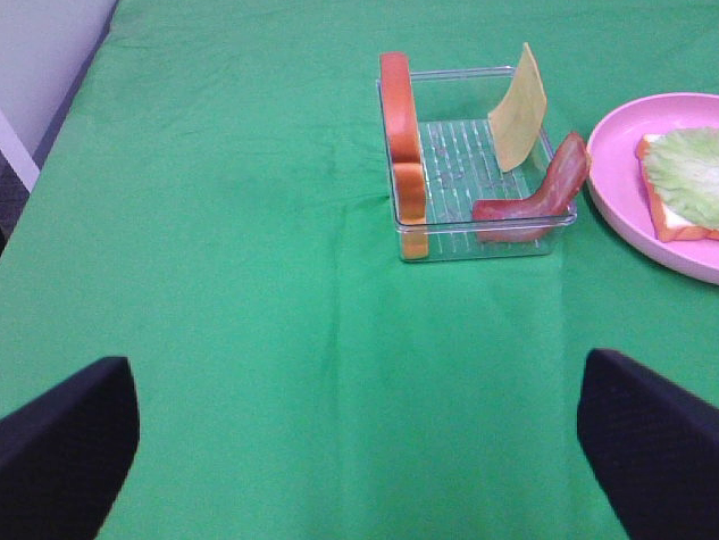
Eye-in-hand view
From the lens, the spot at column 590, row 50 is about 61.1 cm away.
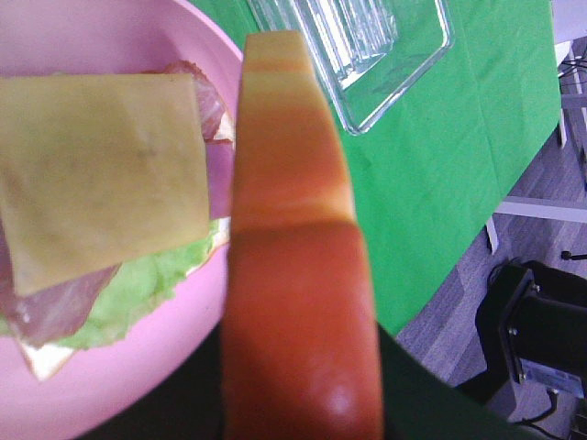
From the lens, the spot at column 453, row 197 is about 44.7 cm away.
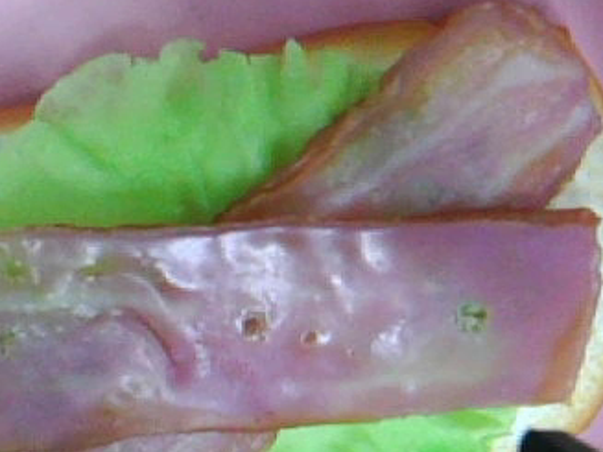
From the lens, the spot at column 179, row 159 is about 16.1 cm away.
